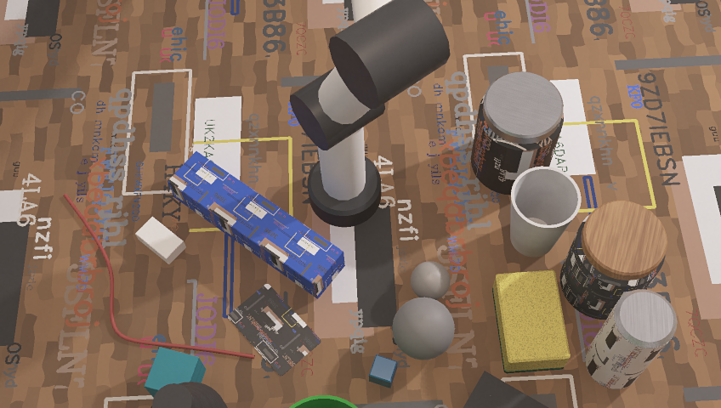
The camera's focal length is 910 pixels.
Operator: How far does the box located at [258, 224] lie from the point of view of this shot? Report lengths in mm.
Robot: 929 mm.
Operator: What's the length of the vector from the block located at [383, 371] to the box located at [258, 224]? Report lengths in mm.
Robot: 196 mm.
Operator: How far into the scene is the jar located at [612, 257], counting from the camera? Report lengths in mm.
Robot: 821 mm.
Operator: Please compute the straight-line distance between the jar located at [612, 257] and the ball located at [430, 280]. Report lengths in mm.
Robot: 177 mm.
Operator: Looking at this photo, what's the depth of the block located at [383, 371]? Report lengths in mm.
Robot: 873 mm.
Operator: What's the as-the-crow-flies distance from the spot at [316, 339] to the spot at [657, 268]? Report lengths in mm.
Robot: 334 mm.
